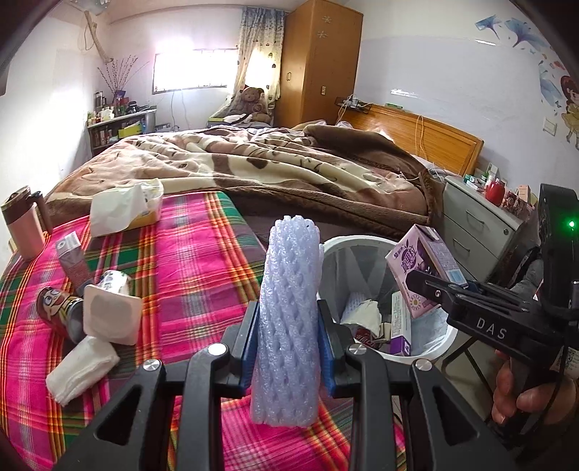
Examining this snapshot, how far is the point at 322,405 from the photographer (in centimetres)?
15.8

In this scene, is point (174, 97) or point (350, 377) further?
point (174, 97)

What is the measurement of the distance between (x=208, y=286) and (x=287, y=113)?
232.9 cm

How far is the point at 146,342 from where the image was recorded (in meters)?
0.182

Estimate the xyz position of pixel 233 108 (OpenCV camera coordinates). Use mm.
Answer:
(-587, -1589, 2087)

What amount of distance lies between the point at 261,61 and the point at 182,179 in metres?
2.333

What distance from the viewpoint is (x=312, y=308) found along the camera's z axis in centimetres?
10.4

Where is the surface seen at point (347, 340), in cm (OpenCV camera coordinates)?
(2.6, 3.8, 8.6)

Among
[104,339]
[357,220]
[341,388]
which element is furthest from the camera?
[357,220]

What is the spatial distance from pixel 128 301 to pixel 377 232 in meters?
0.662

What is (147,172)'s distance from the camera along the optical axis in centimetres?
66.4

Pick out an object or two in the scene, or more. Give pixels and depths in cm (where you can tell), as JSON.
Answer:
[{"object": "drawer cabinet", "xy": [477, 224]}, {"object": "plaid tablecloth", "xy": [188, 268], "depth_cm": 27.3}, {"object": "white cup", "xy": [112, 315], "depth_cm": 15.6}, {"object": "tissue pack", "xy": [125, 208], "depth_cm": 29.4}, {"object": "folded tissue", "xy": [81, 366]}, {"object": "bed", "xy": [271, 170], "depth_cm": 70.5}]

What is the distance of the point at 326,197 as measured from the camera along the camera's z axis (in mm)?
593

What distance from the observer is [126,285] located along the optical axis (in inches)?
7.19

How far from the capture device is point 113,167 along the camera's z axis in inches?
26.93

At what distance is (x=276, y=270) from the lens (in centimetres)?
11.4

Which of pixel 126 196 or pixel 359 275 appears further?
pixel 359 275

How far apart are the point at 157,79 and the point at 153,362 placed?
2.881 metres
